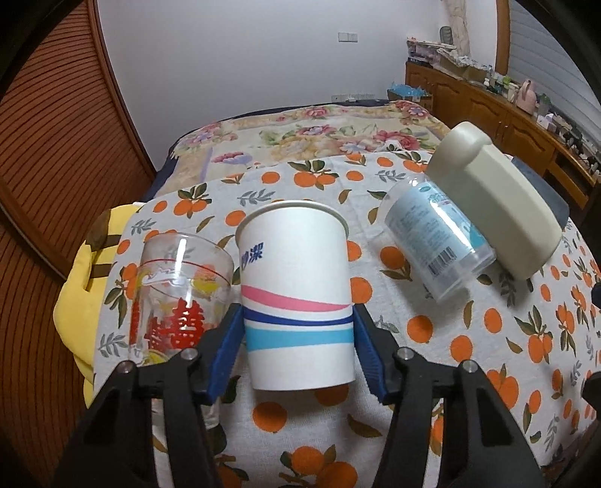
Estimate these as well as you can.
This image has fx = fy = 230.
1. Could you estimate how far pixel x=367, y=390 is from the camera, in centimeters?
11.6 cm
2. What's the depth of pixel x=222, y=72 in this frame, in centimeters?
133.8 cm
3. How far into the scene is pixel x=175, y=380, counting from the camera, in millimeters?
59 mm
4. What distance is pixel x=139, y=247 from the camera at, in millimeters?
201 mm
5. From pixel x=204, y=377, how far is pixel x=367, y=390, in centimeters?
9.9 cm
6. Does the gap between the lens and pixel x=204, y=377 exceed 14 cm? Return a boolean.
false
